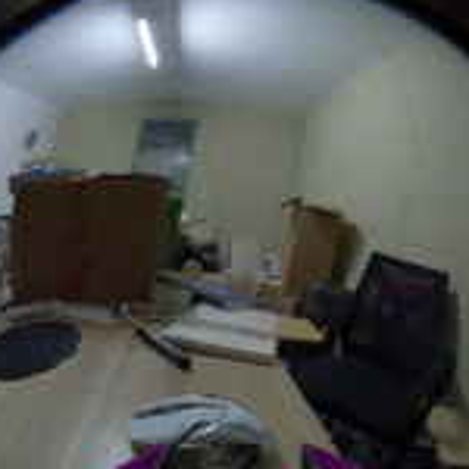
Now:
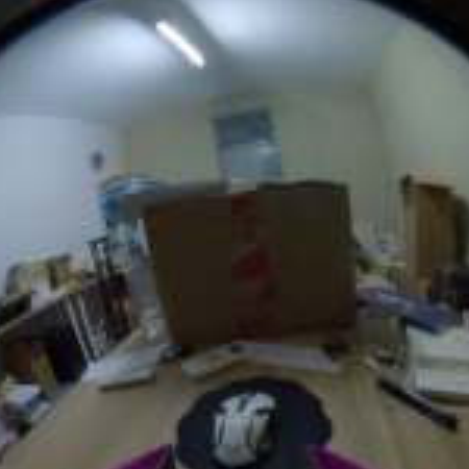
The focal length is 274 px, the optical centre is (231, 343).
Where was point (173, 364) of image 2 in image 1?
[6, 311]
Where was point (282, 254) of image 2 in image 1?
[100, 231]
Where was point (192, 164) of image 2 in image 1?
[108, 159]
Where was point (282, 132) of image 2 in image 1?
[201, 145]
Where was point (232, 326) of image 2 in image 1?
[55, 288]
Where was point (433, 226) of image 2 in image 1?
[312, 248]
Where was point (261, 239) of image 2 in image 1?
[86, 217]
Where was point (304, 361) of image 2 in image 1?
[93, 316]
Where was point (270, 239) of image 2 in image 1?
[93, 217]
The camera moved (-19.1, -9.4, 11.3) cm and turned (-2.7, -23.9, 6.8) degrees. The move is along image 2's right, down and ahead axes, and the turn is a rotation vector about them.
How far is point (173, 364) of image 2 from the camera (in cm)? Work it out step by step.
In image 1: (6, 311)
Lens distortion: too large to triangulate
Estimated depth ≈ 54.8 cm
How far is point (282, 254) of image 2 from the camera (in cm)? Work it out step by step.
In image 1: (100, 231)
Lens distortion: too large to triangulate
Estimated depth ≈ 50.8 cm
